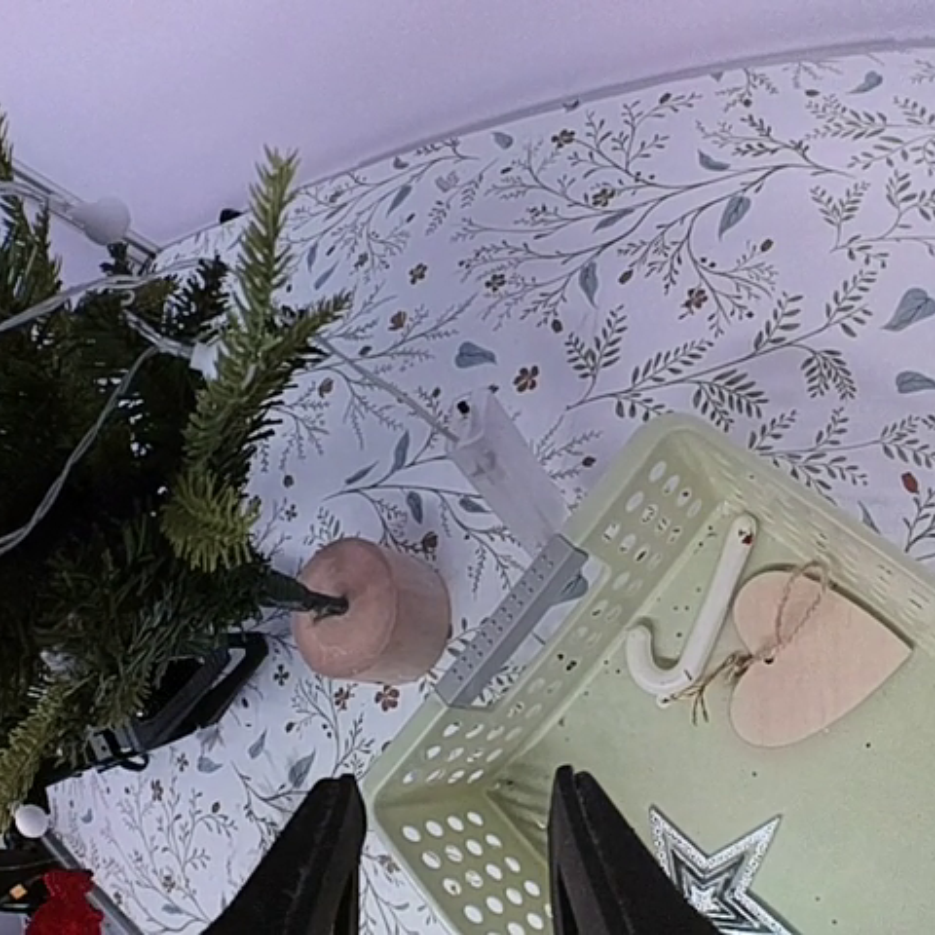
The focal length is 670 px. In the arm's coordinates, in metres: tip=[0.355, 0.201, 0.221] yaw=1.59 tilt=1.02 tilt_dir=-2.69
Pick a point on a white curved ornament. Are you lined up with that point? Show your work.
White curved ornament: pixel (663, 682)
Where the gripper would land if lowered straight down: (728, 751)
Error right in the image ≈ -0.025 m
Error up in the image ≈ 0.034 m
Image right, in the arm's axes = (cos(yaw), sin(yaw)) = (cos(1.59), sin(1.59)) = (-0.019, 1.000)
Image up, in the arm's axes = (-sin(yaw), cos(yaw)) = (-1.000, -0.019)
Move = error right * image right + error up * image up = -0.025 * (-0.019, 1.000) + 0.034 * (-1.000, -0.019) = (-0.034, -0.026) m
Goal = tip + move = (0.355, 0.201) + (-0.034, -0.026) = (0.321, 0.175) m
Length of the move = sqrt((-0.034)^2 + (-0.026)^2) = 0.043 m
Lined up (within 0.02 m)? 0.043 >= 0.02, so no
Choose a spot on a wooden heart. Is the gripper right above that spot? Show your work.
Wooden heart: pixel (840, 657)
Where the gripper would land if lowered straight down: (728, 751)
Error right in the image ≈ 0.054 m
Error up in the image ≈ 0.032 m
Image right, in the arm's axes = (cos(yaw), sin(yaw)) = (cos(1.59), sin(1.59)) = (-0.019, 1.000)
Image up, in the arm's axes = (-sin(yaw), cos(yaw)) = (-1.000, -0.019)
Move = error right * image right + error up * image up = 0.054 * (-0.019, 1.000) + 0.032 * (-1.000, -0.019) = (-0.033, 0.053) m
Goal = tip + move = (0.355, 0.201) + (-0.033, 0.053) = (0.322, 0.254) m
Length of the move = sqrt((-0.033)^2 + 0.053^2) = 0.062 m
Lined up (within 0.02 m)? 0.062 >= 0.02, so no
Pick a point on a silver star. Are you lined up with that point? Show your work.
Silver star: pixel (715, 885)
Where the gripper would land if lowered straight down: (728, 751)
Error right in the image ≈ -0.009 m
Error up in the image ≈ -0.060 m
Image right, in the arm's axes = (cos(yaw), sin(yaw)) = (cos(1.59), sin(1.59)) = (-0.019, 1.000)
Image up, in the arm's axes = (-sin(yaw), cos(yaw)) = (-1.000, -0.019)
Move = error right * image right + error up * image up = -0.009 * (-0.019, 1.000) + (-0.060) * (-1.000, -0.019) = (0.060, -0.008) m
Goal = tip + move = (0.355, 0.201) + (0.060, -0.008) = (0.415, 0.193) m
Length of the move = sqrt(0.060^2 + (-0.008)^2) = 0.061 m
Lined up (within 0.02 m)? 0.061 >= 0.02, so no
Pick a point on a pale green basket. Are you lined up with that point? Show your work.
Pale green basket: pixel (922, 809)
Where the gripper would land if lowered straight down: (728, 751)
Error right in the image ≈ 0.082 m
Error up in the image ≈ -0.039 m
Image right, in the arm's axes = (cos(yaw), sin(yaw)) = (cos(1.59), sin(1.59)) = (-0.019, 1.000)
Image up, in the arm's axes = (-sin(yaw), cos(yaw)) = (-1.000, -0.019)
Move = error right * image right + error up * image up = 0.082 * (-0.019, 1.000) + (-0.039) * (-1.000, -0.019) = (0.037, 0.083) m
Goal = tip + move = (0.355, 0.201) + (0.037, 0.083) = (0.392, 0.284) m
Length of the move = sqrt(0.037^2 + 0.083^2) = 0.091 m
Lined up (within 0.02 m)? 0.091 >= 0.02, so no
